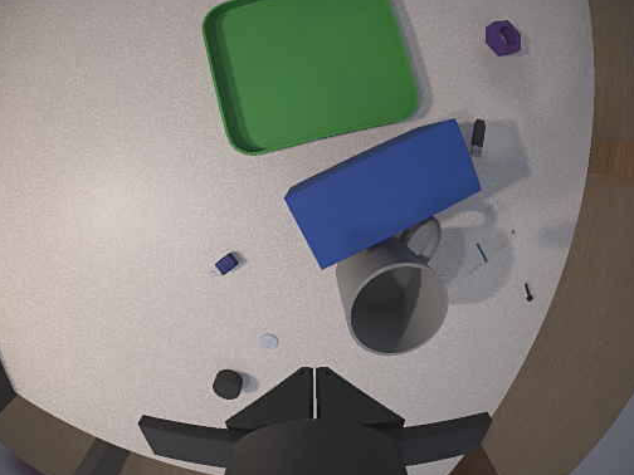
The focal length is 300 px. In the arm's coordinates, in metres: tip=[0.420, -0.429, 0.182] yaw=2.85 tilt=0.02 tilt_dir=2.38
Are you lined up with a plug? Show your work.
Plug: pixel (224, 265)
Spot straight below the gripper: (310, 251)
Gap right in the picture ≈ -0.087 m
Gap up in the picture ≈ -0.012 m
Picture right, in the arm's axes = (cos(yaw), sin(yaw)) = (cos(2.85), sin(2.85)) = (-0.958, 0.287)
Picture up, in the arm's axes = (-sin(yaw), cos(yaw)) = (-0.287, -0.958)
Move = gap right * picture right + gap up * picture up = -0.087 * (-0.958, 0.287) + (-0.012) * (-0.287, -0.958) = (0.087, -0.013) m
Goal = tip + move = (0.420, -0.429) + (0.087, -0.013) = (0.507, -0.442) m
Distance to move = sqrt(0.087^2 + (-0.013)^2) = 0.088 m
Lined up (within 0.02 m)? 0.088 >= 0.02, so no
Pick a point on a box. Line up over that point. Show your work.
Box: pixel (383, 191)
Spot straight below the gripper: (310, 251)
Gap right in the picture ≈ 0.052 m
Gap up in the picture ≈ 0.071 m
Picture right, in the arm's axes = (cos(yaw), sin(yaw)) = (cos(2.85), sin(2.85)) = (-0.958, 0.287)
Picture up, in the arm's axes = (-sin(yaw), cos(yaw)) = (-0.287, -0.958)
Move = gap right * picture right + gap up * picture up = 0.052 * (-0.958, 0.287) + 0.071 * (-0.287, -0.958) = (-0.070, -0.053) m
Goal = tip + move = (0.420, -0.429) + (-0.070, -0.053) = (0.350, -0.482) m
Distance to move = sqrt((-0.070)^2 + (-0.053)^2) = 0.088 m
Already lined up (within 0.02 m)? 0.088 >= 0.02, so no
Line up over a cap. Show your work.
Cap: pixel (228, 385)
Spot straight below the gripper: (310, 251)
Gap right in the picture ≈ -0.102 m
Gap up in the picture ≈ -0.167 m
Picture right, in the arm's axes = (cos(yaw), sin(yaw)) = (cos(2.85), sin(2.85)) = (-0.958, 0.287)
Picture up, in the arm's axes = (-sin(yaw), cos(yaw)) = (-0.287, -0.958)
Move = gap right * picture right + gap up * picture up = -0.102 * (-0.958, 0.287) + (-0.167) * (-0.287, -0.958) = (0.146, 0.131) m
Goal = tip + move = (0.420, -0.429) + (0.146, 0.131) = (0.566, -0.298) m
Distance to move = sqrt(0.146^2 + 0.131^2) = 0.196 m
Already lined up (within 0.02 m)? 0.196 >= 0.02, so no
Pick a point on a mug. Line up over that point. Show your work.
Mug: pixel (394, 294)
Spot straight below the gripper: (310, 251)
Gap right in the picture ≈ 0.093 m
Gap up in the picture ≈ -0.050 m
Picture right, in the arm's axes = (cos(yaw), sin(yaw)) = (cos(2.85), sin(2.85)) = (-0.958, 0.287)
Picture up, in the arm's axes = (-sin(yaw), cos(yaw)) = (-0.287, -0.958)
Move = gap right * picture right + gap up * picture up = 0.093 * (-0.958, 0.287) + (-0.050) * (-0.287, -0.958) = (-0.075, 0.075) m
Goal = tip + move = (0.420, -0.429) + (-0.075, 0.075) = (0.345, -0.354) m
Distance to move = sqrt((-0.075)^2 + 0.075^2) = 0.106 m
Already lined up (within 0.02 m)? 0.106 >= 0.02, so no
